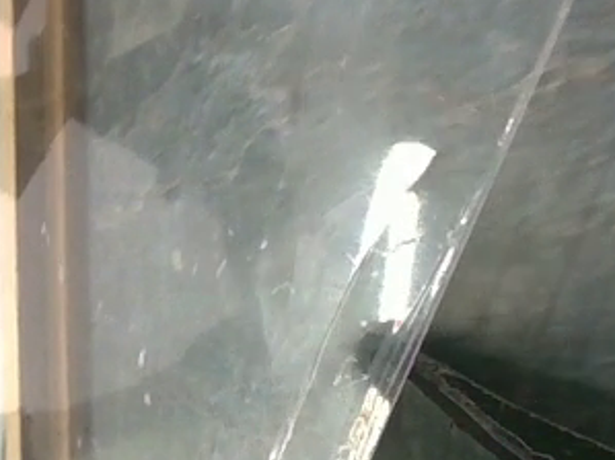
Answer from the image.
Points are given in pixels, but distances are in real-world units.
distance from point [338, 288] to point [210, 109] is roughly 6 cm
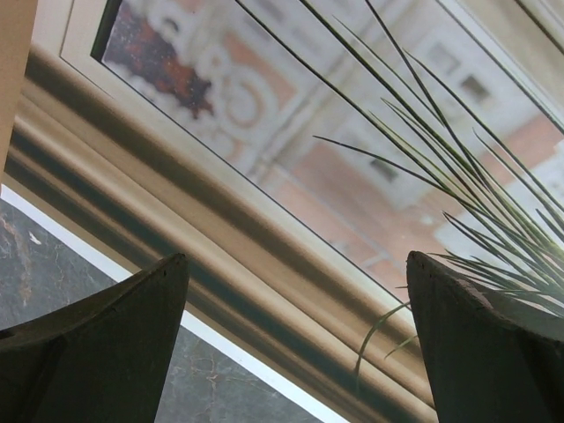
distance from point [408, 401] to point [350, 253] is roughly 12 cm
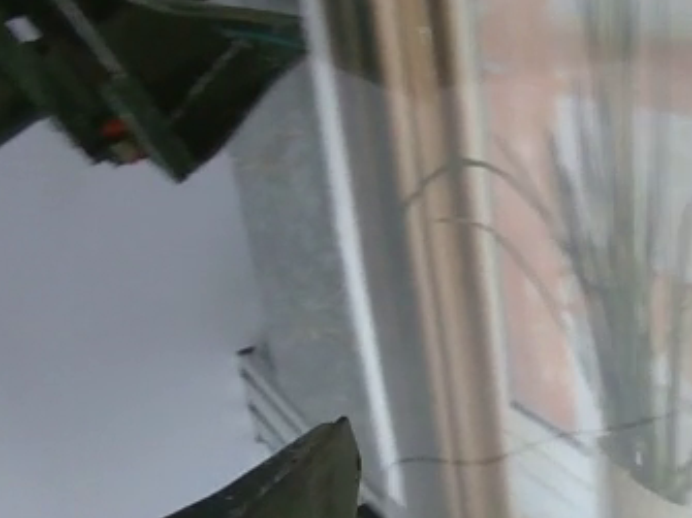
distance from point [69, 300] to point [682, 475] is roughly 50 cm
